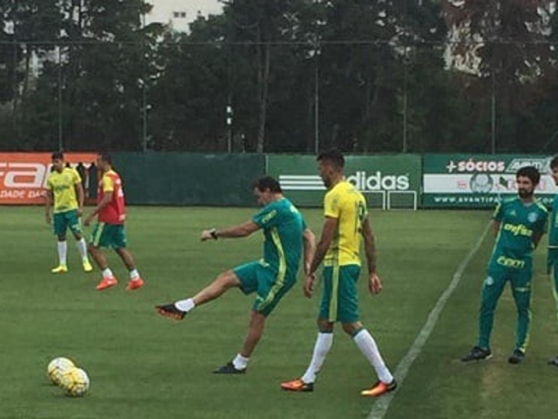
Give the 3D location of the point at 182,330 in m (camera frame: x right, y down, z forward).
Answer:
(-1.01, 1.27, 14.27)

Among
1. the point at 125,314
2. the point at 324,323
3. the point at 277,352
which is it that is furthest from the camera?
the point at 125,314

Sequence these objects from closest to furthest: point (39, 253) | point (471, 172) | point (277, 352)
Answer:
point (277, 352)
point (39, 253)
point (471, 172)

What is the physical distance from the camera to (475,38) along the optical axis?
71092mm

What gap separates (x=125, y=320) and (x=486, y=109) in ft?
170

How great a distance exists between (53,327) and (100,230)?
185 inches

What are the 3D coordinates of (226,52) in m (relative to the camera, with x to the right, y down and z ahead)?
(-2.65, -7.93, 68.80)

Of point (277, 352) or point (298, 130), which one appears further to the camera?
point (298, 130)

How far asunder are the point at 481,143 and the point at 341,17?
1269cm

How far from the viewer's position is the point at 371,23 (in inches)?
2859

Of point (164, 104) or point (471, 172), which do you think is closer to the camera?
point (471, 172)

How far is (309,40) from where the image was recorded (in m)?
71.1

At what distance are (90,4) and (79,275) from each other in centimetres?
5733

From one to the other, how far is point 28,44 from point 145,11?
10.5m

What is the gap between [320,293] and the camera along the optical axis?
59.4 ft

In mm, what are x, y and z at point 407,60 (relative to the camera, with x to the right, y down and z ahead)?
(6547, -7533, 68778)

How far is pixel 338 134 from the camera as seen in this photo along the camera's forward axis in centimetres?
6890

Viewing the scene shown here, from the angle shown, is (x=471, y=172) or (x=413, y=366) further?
(x=471, y=172)

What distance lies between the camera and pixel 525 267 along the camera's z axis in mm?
11896

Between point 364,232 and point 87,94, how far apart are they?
5852 cm

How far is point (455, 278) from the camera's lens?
21099 millimetres

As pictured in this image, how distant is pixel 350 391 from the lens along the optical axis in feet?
34.3

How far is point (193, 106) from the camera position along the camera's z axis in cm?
6852
